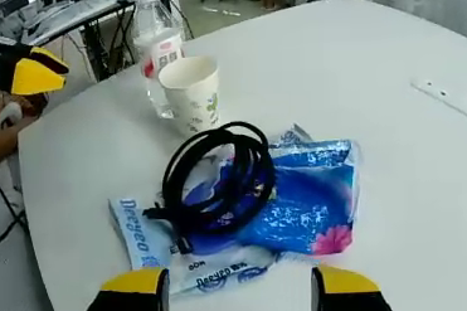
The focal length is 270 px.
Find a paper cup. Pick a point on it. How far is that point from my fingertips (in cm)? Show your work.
Where the fingertips would meet: pixel (253, 260), depth: about 12.8 cm
Paper cup: pixel (183, 90), depth: about 25.8 cm
Forward = object depth - fingertip depth = 25.8 - 12.8 = 13.0 cm
Right of the fingertips: about -6.0 cm
Down from the fingertips: about -11.7 cm
Total distance = sqrt(forward^2 + right^2 + down^2) = sqrt(13.0^2 + (-6.0)^2 + (-11.7)^2) = 18.5 cm
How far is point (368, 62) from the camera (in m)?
0.435
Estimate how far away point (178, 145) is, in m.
0.316
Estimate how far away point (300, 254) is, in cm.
20.4
